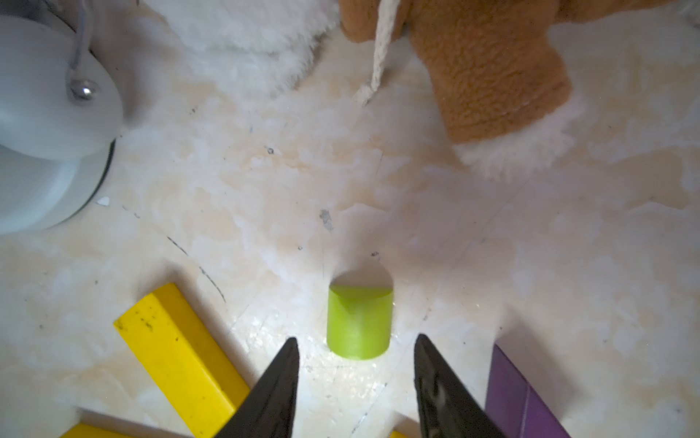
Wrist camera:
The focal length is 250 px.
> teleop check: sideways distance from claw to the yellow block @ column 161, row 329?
0.102 m to the left, approximately.
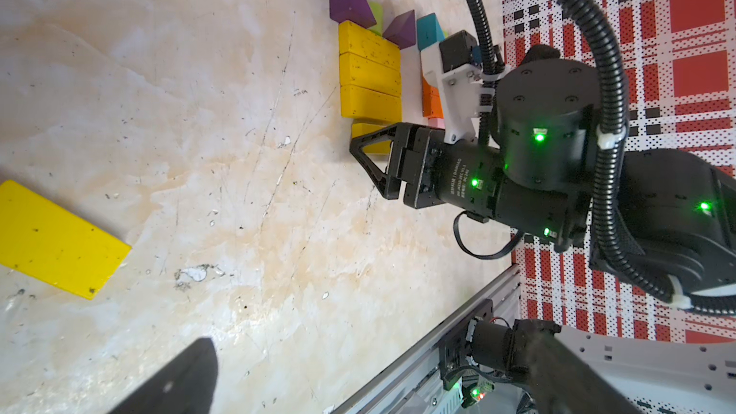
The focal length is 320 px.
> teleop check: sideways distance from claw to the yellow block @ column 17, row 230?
0.164 m to the left, approximately.
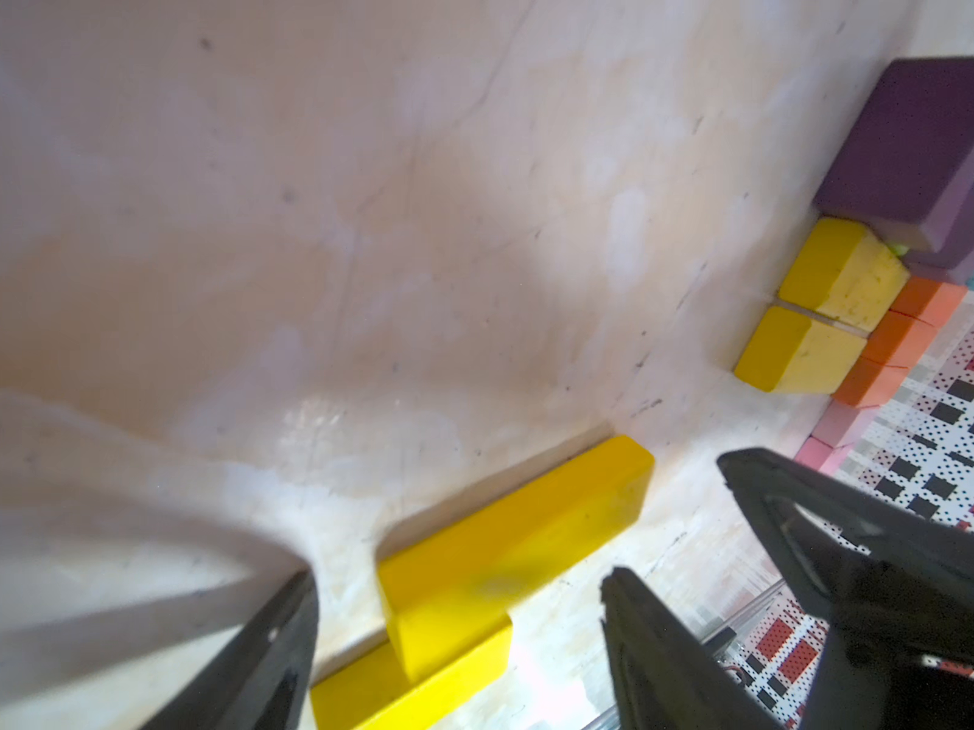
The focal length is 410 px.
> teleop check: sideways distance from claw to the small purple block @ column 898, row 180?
0.121 m to the right, approximately.
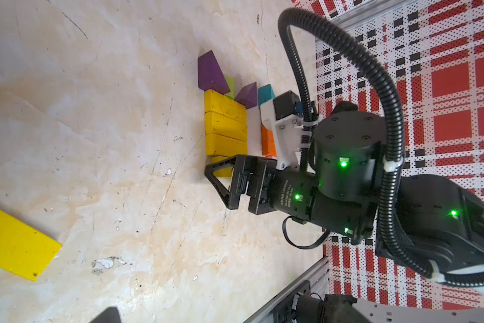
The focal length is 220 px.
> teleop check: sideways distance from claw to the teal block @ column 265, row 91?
0.074 m to the right, approximately.
